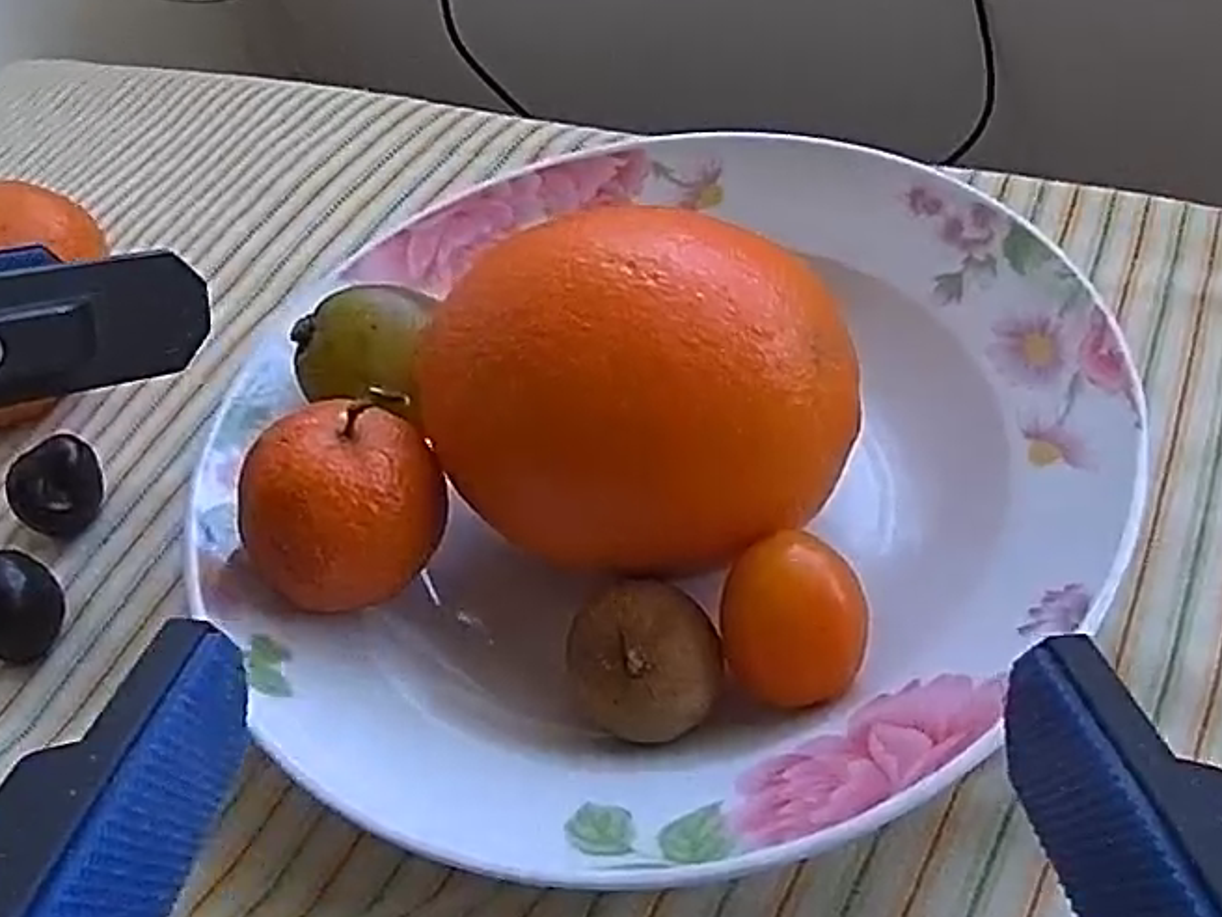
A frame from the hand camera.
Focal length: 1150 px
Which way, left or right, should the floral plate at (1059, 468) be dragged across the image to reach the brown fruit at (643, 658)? left
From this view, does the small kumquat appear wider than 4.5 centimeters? no
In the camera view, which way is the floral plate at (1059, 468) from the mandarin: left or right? right
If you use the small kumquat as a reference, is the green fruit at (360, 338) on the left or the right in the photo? left
